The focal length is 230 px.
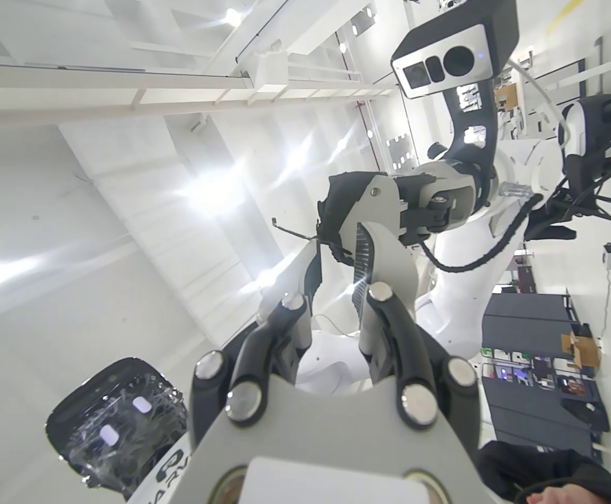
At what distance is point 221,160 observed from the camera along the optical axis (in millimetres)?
5077

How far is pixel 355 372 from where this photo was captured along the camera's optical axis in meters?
0.46

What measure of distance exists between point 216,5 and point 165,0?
1.04 metres

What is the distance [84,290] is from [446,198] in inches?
203.55

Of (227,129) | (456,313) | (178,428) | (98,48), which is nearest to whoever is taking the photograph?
(456,313)

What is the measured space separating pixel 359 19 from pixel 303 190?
4.49 metres

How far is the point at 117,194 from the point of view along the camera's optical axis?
3.99 metres

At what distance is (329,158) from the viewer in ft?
19.93

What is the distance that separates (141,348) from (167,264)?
150.5cm

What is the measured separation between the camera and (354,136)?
21.229 feet

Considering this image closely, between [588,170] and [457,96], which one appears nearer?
[457,96]

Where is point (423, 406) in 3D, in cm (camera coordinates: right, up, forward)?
(2.9, -3.7, 5.4)

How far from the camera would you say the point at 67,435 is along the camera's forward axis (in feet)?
1.50

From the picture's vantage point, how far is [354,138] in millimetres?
6460

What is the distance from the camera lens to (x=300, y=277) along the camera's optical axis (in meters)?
0.10

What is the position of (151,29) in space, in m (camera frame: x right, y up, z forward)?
(-2.299, 3.396, 3.620)

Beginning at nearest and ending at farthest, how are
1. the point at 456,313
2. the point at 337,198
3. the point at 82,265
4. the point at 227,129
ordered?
the point at 337,198 → the point at 456,313 → the point at 82,265 → the point at 227,129

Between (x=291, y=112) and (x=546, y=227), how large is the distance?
5.85 m

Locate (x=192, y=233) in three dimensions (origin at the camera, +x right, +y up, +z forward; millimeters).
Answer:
(-2092, 379, 4641)

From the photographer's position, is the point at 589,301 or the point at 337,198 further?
the point at 589,301

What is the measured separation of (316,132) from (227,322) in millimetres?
5126

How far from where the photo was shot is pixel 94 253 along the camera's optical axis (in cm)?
403.8
